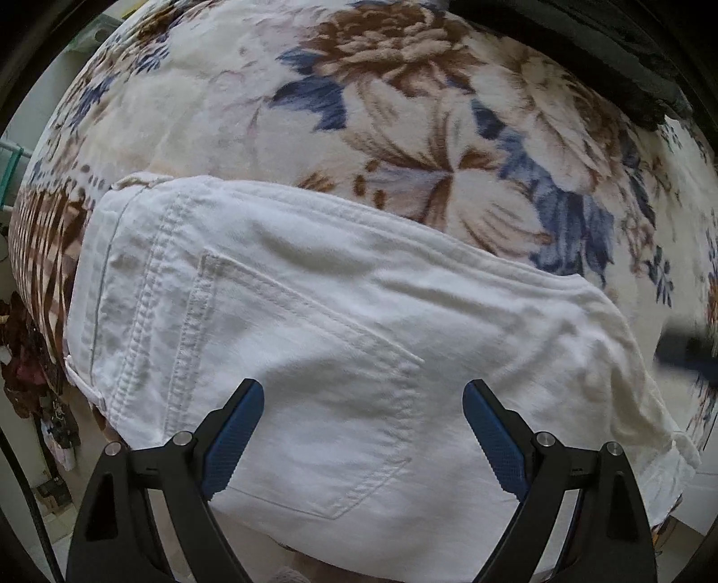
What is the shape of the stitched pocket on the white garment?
The pocket is five-sided, with a straight top edge and a pointed bottom.
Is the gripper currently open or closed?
The gripper is open.
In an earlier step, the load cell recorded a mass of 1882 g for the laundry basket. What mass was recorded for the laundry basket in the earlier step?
1882 g
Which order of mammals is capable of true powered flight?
Bats (Chiroptera)
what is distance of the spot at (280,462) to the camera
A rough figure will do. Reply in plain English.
I'd say 13 centimetres.
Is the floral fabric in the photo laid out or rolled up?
Laid out
